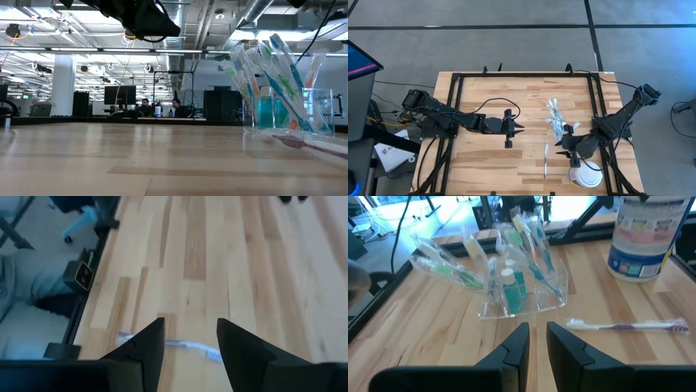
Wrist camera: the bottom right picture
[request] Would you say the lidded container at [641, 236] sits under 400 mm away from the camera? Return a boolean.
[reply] true
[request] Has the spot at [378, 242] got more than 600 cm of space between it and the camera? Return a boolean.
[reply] false
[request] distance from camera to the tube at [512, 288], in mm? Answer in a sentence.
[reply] The tube at [512, 288] appears at a camera distance of 320 mm.
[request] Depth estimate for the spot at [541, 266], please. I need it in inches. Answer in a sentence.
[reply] In camera coordinates, the spot at [541, 266] has a depth of 11.1 in.
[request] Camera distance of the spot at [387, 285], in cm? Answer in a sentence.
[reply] In camera coordinates, the spot at [387, 285] has a depth of 48.6 cm.
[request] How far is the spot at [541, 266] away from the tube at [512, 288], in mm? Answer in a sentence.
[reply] The segment joining the spot at [541, 266] and the tube at [512, 288] has a length of 70 mm.
